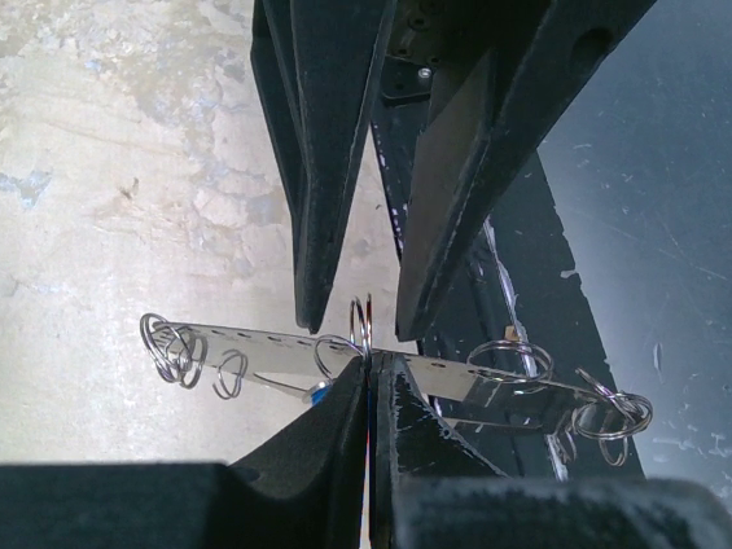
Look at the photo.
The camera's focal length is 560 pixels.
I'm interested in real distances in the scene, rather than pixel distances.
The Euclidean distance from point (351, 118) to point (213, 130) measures three hundred forty-six millimetres.
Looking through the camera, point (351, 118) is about one hundred four millimetres away.
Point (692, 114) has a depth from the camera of three hundred ninety-six millimetres.
